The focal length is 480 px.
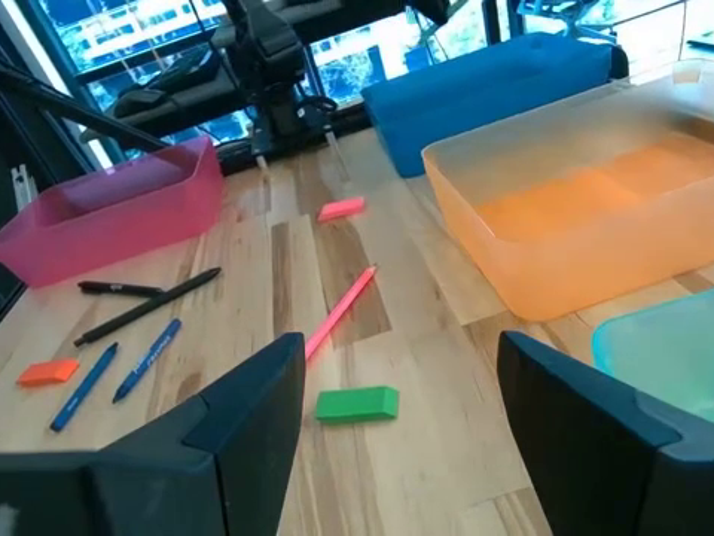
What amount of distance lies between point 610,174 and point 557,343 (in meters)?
0.22

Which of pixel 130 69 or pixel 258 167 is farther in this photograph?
pixel 130 69

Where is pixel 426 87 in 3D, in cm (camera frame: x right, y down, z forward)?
(9.5, -24.7, 65.8)

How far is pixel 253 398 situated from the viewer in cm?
7.3

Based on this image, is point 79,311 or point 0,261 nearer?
point 79,311

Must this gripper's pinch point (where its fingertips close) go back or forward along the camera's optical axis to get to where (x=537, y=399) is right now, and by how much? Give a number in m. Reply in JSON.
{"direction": "back", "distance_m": 0.022}

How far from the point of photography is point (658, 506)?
0.189 feet

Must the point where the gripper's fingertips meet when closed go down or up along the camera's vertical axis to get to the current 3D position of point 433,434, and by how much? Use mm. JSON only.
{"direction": "down", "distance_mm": 72}

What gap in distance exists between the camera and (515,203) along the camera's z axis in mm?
433

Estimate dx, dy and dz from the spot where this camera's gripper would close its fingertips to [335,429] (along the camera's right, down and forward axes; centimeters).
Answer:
(-2.5, 7.6, 17.4)

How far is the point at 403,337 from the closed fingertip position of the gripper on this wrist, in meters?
0.23

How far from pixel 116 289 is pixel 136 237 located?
0.08 metres

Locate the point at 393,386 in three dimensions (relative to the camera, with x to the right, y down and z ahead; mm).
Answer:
(23, 73, 299)

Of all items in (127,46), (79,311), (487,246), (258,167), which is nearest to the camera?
(487,246)

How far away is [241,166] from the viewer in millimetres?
725

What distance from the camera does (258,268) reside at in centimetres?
46.7

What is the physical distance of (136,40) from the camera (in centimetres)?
333.9

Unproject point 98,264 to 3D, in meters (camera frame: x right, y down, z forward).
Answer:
(-0.305, -0.004, 0.571)

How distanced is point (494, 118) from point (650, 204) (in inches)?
10.89

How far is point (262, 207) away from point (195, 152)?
0.17 metres

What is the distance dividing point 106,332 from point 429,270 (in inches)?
11.71

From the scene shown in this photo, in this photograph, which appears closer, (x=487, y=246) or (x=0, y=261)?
(x=487, y=246)

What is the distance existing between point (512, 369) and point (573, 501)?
2.7cm

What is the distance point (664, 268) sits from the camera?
0.30m

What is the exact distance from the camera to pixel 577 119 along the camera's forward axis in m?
0.43

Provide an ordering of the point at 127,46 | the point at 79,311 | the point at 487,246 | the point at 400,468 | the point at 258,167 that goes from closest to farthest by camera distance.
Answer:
1. the point at 400,468
2. the point at 487,246
3. the point at 79,311
4. the point at 258,167
5. the point at 127,46

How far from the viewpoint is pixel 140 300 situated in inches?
18.97
